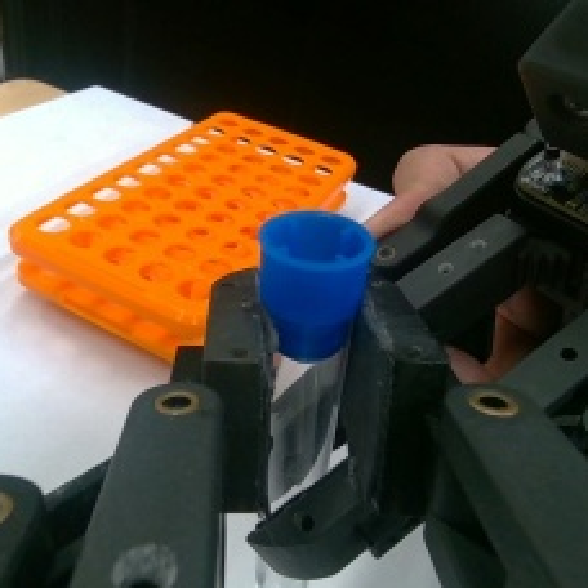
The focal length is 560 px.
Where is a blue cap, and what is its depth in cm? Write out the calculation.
Position in the image: (315, 243)
Edges: (315, 212), (315, 359)
Size in the image = 359 − 212 = 147 px
True size ≈ 2.5 cm
Depth = focal length × true size / size in the image = 560 × 2.5 / 147 = 9.5 cm
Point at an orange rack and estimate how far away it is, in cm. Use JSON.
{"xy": [127, 248], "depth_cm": 29.4}
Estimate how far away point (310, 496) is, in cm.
10.8
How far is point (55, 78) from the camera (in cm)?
136.1
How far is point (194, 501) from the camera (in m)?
0.06
